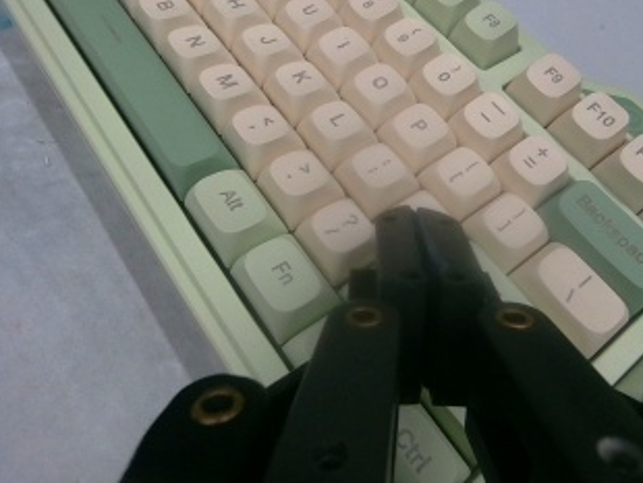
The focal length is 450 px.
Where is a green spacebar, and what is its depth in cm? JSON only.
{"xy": [175, 133], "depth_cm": 11.9}
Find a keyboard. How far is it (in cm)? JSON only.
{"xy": [287, 108], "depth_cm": 13.0}
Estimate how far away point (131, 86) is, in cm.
12.4
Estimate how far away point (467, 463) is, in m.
0.091
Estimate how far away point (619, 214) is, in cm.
12.0
